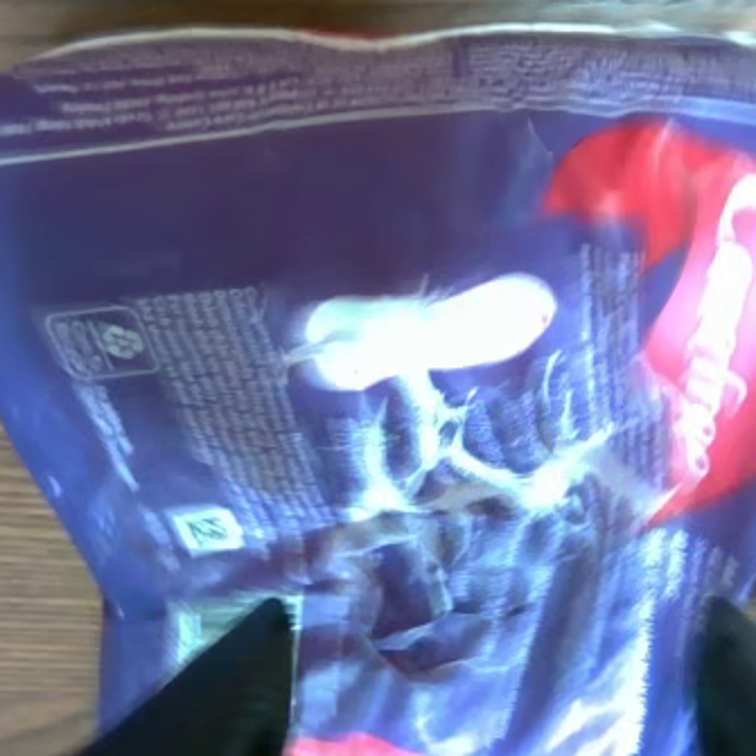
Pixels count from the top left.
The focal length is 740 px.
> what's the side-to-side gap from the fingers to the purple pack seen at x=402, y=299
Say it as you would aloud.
Left: eight millimetres
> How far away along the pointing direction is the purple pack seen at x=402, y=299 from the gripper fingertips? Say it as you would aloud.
Seven millimetres
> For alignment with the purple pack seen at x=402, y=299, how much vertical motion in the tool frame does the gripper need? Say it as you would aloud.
Up: forty-four millimetres
